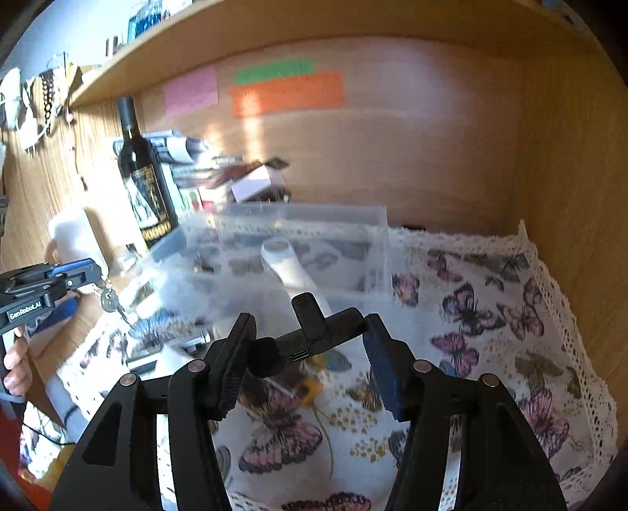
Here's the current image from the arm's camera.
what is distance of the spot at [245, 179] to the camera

approx. 37.1 centimetres

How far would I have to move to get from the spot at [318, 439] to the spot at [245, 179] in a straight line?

approx. 36.6 centimetres

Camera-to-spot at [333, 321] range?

approx. 11.4 centimetres

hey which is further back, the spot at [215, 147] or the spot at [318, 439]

the spot at [215, 147]

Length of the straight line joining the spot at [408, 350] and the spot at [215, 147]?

approx. 48.3 centimetres

